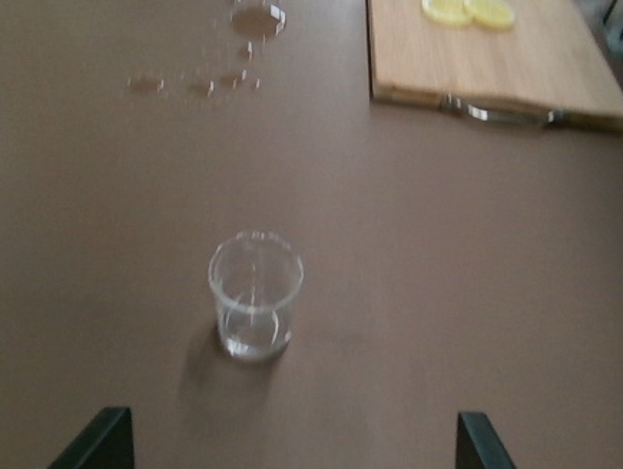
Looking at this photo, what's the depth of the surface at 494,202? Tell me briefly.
I'd say 41.8 centimeters.
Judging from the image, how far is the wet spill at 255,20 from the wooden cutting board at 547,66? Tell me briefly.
I get 29.0 centimeters.
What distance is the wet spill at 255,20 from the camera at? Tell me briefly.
The wet spill at 255,20 sits about 54.9 centimeters away.
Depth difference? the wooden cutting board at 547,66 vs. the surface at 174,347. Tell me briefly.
20.2 centimeters more distance.
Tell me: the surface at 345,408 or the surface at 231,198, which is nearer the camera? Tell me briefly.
Looks like the surface at 345,408.
